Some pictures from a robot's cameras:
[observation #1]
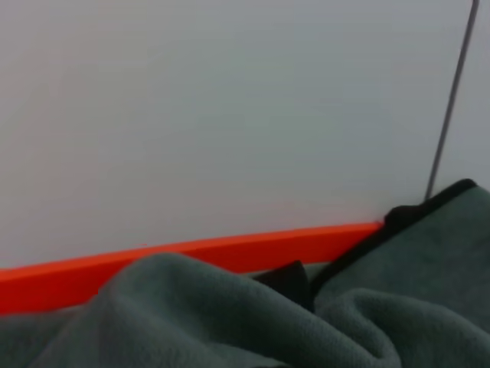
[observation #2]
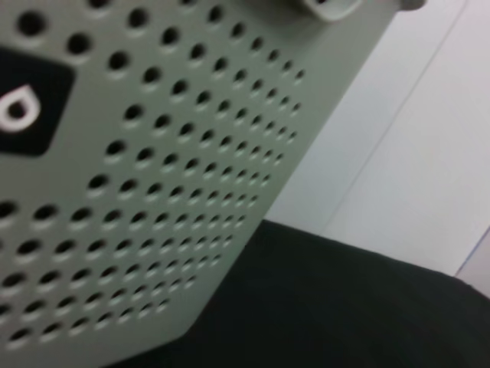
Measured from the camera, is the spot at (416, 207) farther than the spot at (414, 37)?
Yes
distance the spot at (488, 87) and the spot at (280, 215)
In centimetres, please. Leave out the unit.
33.0
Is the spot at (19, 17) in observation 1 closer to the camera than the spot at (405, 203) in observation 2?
Yes
